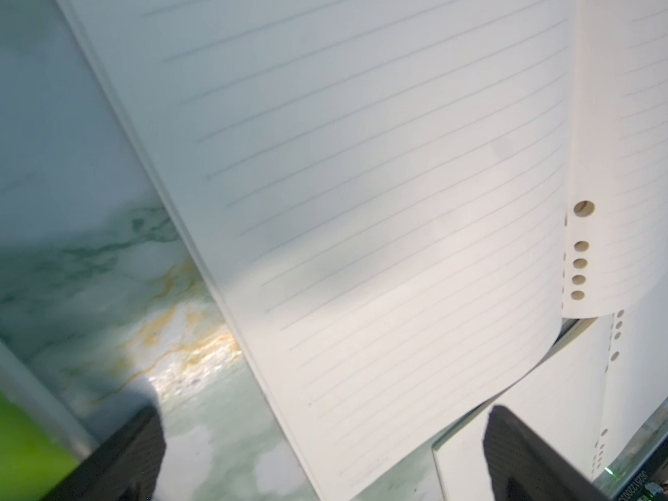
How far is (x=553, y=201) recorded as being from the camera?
0.499ft

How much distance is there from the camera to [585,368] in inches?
9.20

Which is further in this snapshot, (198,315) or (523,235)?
(523,235)

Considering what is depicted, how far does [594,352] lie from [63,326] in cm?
27.9

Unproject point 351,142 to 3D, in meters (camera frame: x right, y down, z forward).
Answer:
(0.005, -0.029, 0.095)

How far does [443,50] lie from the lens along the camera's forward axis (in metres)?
0.10

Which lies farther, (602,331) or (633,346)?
(633,346)

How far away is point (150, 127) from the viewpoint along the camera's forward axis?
71mm

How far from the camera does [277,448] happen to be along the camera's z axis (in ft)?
0.40

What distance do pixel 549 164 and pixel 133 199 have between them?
0.490ft

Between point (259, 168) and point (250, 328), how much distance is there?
44mm

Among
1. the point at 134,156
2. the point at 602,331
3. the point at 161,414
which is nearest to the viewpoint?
the point at 134,156

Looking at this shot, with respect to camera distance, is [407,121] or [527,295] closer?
[407,121]

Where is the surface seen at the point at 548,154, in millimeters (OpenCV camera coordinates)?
(84, -36, 139)

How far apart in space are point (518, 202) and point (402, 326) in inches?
2.58

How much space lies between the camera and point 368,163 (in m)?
0.10

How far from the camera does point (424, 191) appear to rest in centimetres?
11.4

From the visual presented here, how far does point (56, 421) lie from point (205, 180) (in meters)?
0.07

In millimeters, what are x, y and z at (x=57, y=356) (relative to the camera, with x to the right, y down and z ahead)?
(-63, 23, 77)

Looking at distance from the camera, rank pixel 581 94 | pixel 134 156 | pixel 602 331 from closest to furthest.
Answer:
pixel 134 156 → pixel 581 94 → pixel 602 331

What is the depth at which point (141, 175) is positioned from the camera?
73 millimetres

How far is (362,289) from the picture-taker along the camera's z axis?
117 millimetres

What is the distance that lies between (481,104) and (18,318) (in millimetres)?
136
